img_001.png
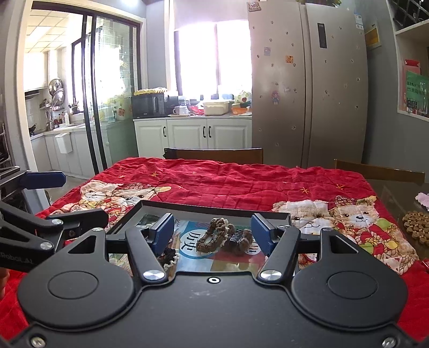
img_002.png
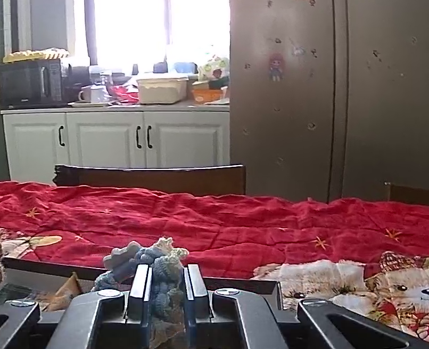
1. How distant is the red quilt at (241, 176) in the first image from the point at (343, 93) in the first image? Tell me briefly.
approx 115.4cm
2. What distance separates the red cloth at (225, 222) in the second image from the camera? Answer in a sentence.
I'd say 61.9cm.
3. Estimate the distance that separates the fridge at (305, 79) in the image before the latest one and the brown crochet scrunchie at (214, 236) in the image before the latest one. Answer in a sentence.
The distance is about 131.9cm.
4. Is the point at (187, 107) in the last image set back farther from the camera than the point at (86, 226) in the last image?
yep
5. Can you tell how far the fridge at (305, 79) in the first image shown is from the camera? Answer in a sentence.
The fridge at (305, 79) in the first image shown sits about 120.1cm away.
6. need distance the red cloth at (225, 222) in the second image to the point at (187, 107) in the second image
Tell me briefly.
Straight line: 133.8cm.
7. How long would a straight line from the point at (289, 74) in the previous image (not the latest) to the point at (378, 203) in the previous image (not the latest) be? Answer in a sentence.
They're about 114.0cm apart.
